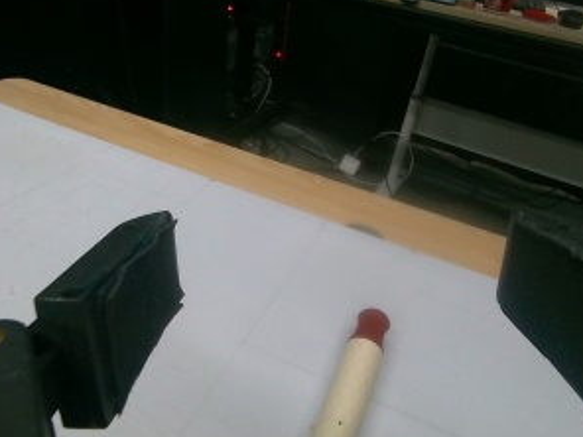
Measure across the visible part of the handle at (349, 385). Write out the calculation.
Physical size ~ 2.1 cm
Edges: (333, 380), (370, 393)
Size in pixels = sqrt((370 - 333)**2 + (393 - 380)**2) = 39 px
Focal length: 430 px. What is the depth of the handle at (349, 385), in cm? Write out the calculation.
Distance from the camera = focal length * physical size / size in pixels = 430 * 2.1 / 39 = 23.2 cm
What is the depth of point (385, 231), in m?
0.41
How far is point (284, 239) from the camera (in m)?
0.36
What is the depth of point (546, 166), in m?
1.49
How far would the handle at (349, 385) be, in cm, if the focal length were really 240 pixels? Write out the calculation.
Distance from the camera = focal length * physical size / size in pixels = 240 * 2.1 / 39 = 12.9 cm
